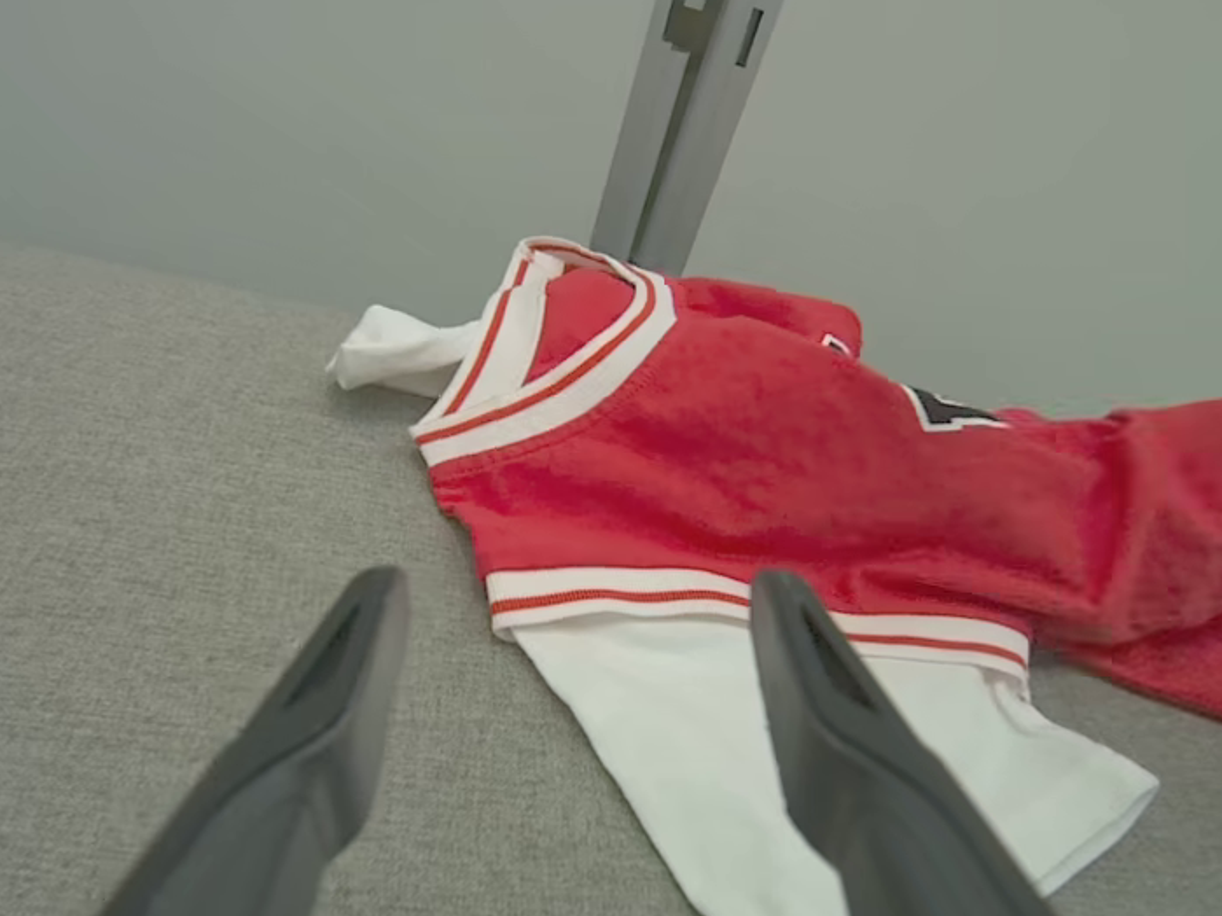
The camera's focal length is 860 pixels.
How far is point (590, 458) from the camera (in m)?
0.251
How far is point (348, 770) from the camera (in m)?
0.082
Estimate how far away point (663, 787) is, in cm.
19.4
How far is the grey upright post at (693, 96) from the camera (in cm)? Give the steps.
Actual size ≈ 8.1 cm
Edges: (634, 75), (742, 115)
Size in pixels = √((742 - 634)² + (115 - 75)²) = 115 px
Distance from the camera = focal length · actual size / size in pixels = 860 · 8.1 / 115 = 60.6 cm
